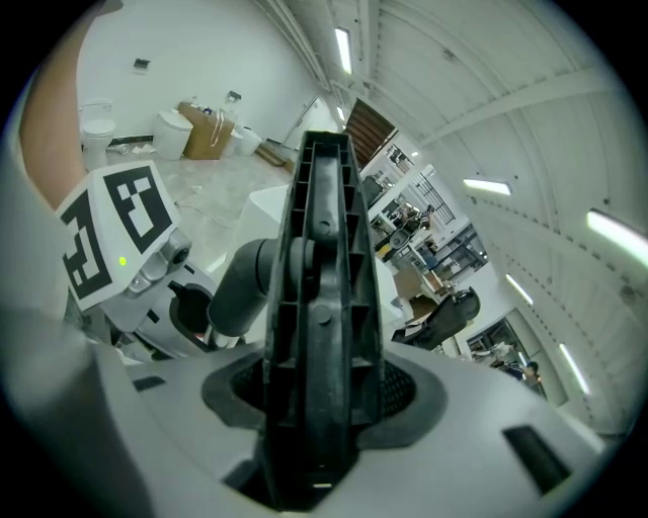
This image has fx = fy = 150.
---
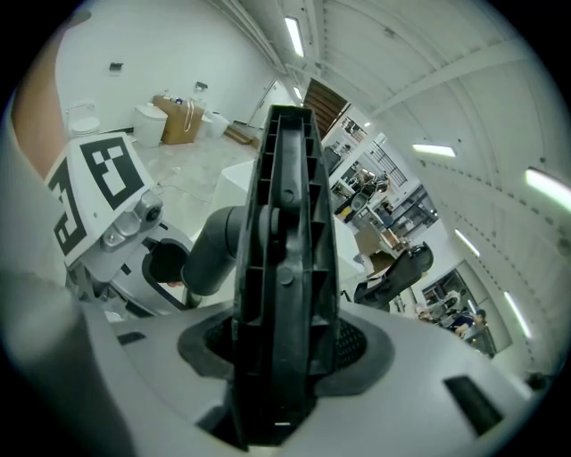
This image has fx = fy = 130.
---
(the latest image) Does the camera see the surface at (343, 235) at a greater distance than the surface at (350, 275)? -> yes
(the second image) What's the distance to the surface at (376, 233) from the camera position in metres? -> about 1.88m
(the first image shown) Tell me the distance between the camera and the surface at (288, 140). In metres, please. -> about 4.26m
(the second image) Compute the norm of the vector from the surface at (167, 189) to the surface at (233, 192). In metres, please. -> about 0.90m
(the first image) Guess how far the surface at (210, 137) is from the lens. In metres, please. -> about 1.42m
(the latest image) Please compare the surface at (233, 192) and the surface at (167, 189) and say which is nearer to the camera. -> the surface at (233, 192)
